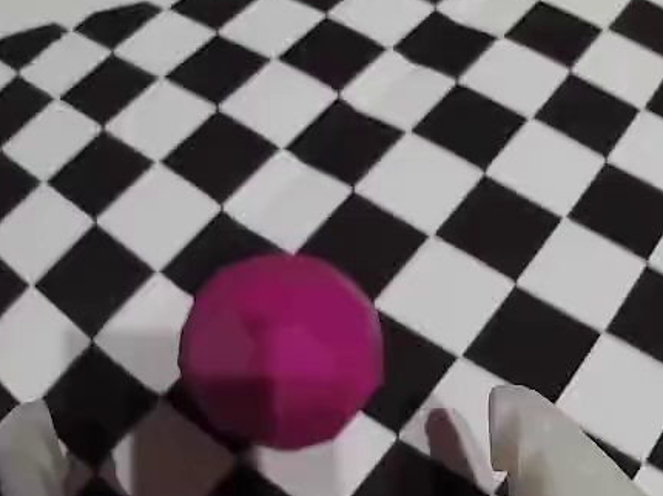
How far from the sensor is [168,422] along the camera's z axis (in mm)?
153

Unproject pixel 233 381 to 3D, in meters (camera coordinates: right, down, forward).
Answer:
(-0.015, 0.020, 0.128)

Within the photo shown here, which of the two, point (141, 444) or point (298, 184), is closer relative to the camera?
point (141, 444)

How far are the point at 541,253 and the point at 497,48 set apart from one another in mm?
61

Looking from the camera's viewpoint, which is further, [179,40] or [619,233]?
[179,40]

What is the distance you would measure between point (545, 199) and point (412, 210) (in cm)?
2.8

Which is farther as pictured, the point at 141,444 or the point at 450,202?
the point at 450,202

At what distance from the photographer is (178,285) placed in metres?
0.170

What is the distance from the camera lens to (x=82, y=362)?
0.527ft

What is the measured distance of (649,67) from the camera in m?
0.197

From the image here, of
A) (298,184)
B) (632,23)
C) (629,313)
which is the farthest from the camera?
(632,23)

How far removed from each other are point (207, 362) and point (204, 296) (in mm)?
12

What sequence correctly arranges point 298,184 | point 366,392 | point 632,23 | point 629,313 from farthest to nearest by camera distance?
1. point 632,23
2. point 298,184
3. point 629,313
4. point 366,392

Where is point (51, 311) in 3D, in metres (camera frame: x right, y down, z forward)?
(-0.059, 0.013, 0.167)

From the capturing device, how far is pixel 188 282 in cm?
17.0

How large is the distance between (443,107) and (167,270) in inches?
2.87

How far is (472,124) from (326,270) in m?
0.069

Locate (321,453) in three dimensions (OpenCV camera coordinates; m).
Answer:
(-0.002, 0.037, 0.148)

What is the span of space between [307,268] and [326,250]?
0.037 metres

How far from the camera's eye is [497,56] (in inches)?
7.91

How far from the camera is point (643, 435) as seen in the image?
0.144 metres

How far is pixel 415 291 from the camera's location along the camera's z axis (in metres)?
0.165

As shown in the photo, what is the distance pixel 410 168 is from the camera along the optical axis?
183 millimetres
